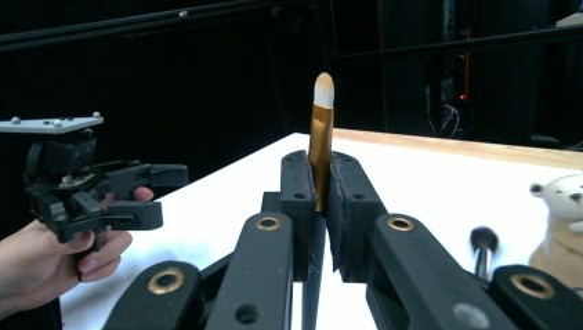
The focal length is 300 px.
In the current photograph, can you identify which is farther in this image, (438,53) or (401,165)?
(438,53)

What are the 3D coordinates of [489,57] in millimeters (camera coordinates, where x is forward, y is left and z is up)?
(1630, -1083, 589)

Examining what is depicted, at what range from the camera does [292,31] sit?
143.6 cm

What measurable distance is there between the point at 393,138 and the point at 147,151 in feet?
2.97

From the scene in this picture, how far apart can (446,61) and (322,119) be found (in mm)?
2056

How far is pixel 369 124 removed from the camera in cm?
156.8

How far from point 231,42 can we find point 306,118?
0.55m

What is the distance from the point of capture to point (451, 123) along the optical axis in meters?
1.82

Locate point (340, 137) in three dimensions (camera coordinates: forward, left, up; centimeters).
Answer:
(66.5, -10.8, 6.1)

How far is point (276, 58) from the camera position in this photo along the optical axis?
145.2 cm

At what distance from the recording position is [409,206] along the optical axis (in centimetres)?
35.0

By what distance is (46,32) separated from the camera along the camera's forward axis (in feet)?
2.73

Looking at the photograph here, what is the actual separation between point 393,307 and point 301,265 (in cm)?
2.6

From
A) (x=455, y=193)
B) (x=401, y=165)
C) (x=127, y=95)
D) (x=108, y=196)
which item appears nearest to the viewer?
(x=108, y=196)

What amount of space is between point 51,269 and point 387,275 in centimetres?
33.9

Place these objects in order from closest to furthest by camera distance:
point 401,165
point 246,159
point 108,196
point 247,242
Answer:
1. point 247,242
2. point 108,196
3. point 401,165
4. point 246,159

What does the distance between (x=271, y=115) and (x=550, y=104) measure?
1.41 metres

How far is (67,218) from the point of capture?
231 millimetres

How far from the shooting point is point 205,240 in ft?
1.25

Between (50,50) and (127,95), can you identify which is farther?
(127,95)

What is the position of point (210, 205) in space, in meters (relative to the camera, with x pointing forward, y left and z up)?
(0.471, 0.127, -0.063)

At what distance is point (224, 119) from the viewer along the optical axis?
1.33 meters

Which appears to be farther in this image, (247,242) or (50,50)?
(50,50)
